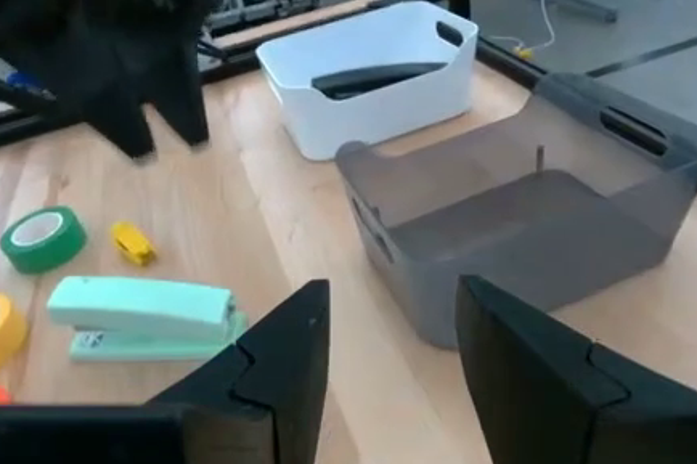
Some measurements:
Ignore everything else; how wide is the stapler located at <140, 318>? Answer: About 5.4 cm
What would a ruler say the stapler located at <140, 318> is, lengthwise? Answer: About 12.0 cm
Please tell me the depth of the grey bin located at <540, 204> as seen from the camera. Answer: About 39.3 cm
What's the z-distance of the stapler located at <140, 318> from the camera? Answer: About 31.5 cm
